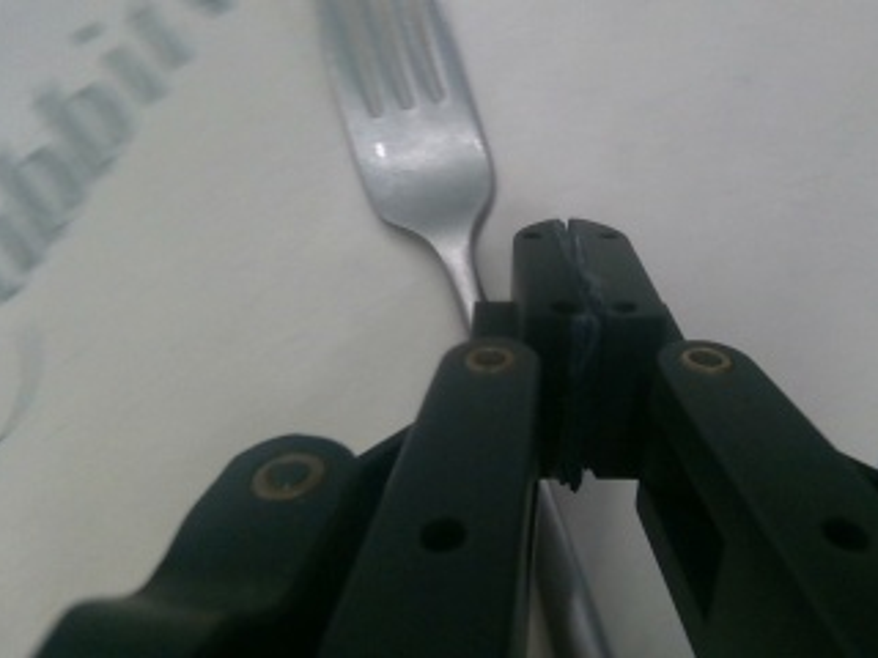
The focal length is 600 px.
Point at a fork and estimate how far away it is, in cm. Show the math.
Pixel: (415, 152)
Edge pixels: (360, 171), (481, 134)
Apparent size = sqrt((481 - 360)**2 + (171 - 134)**2) = 127 px
Actual size ~ 2.3 cm
Depth = focal length * actual size / apparent size = 600 * 2.3 / 127 = 10.9 cm
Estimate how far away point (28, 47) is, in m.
0.102
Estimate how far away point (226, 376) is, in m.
0.102
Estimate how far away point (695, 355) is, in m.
0.079
